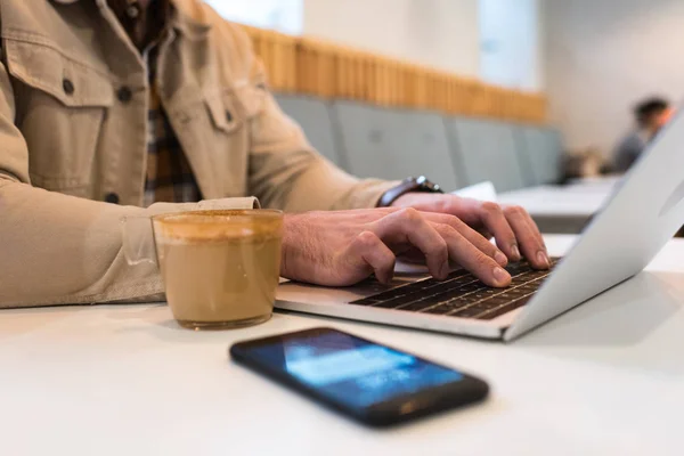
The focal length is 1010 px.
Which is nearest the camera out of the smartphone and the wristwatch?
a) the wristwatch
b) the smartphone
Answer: b)
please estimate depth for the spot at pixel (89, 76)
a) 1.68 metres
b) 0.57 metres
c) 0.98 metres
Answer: c)
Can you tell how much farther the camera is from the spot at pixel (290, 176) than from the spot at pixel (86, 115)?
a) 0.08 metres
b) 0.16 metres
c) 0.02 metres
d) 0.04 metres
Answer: b)
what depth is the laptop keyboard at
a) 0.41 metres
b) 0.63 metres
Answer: b)
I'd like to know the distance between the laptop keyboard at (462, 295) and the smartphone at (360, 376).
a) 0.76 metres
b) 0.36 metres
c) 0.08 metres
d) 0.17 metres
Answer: d)
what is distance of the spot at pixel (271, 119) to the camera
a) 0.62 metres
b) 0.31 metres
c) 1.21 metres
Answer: c)
